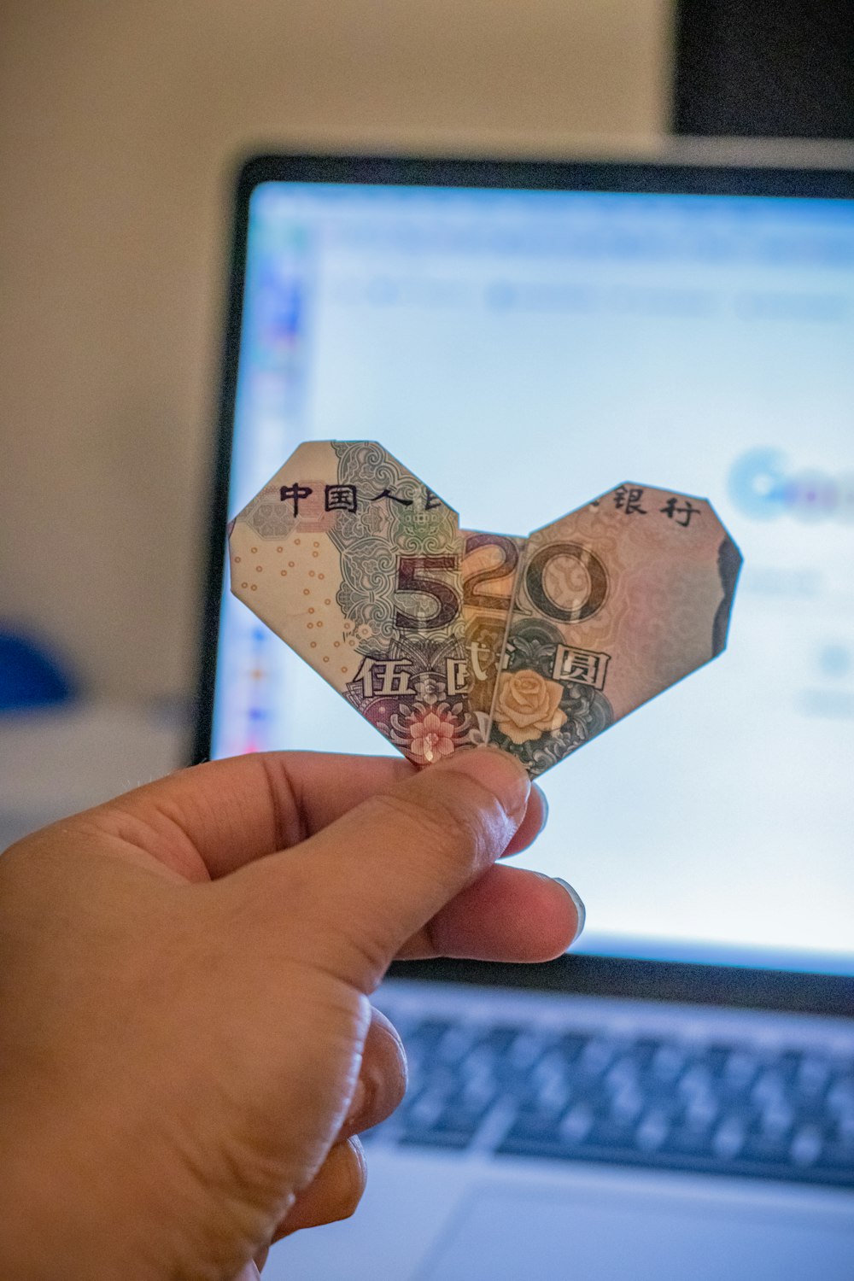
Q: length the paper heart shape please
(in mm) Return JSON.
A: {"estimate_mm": 85}
